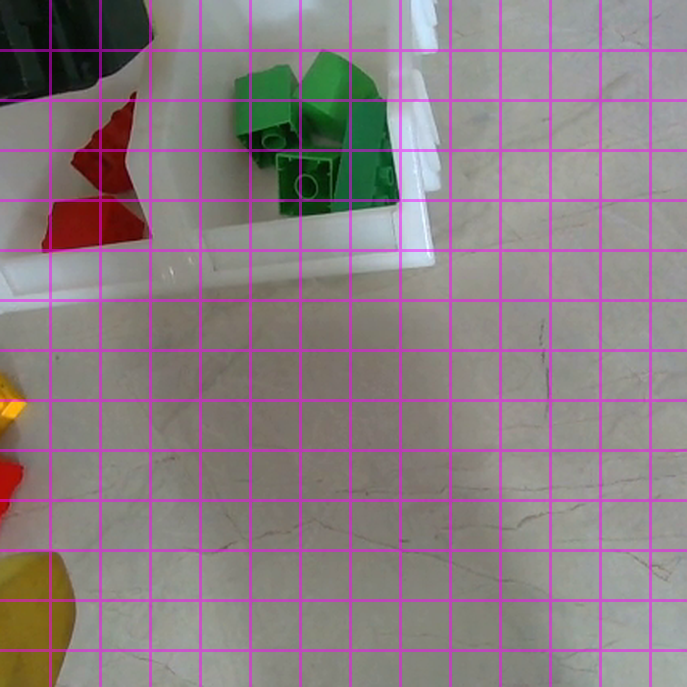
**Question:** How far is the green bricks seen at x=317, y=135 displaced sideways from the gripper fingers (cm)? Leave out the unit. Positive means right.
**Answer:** -3.3

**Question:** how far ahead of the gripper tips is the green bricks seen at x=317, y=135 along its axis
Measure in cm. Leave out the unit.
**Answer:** 28.9

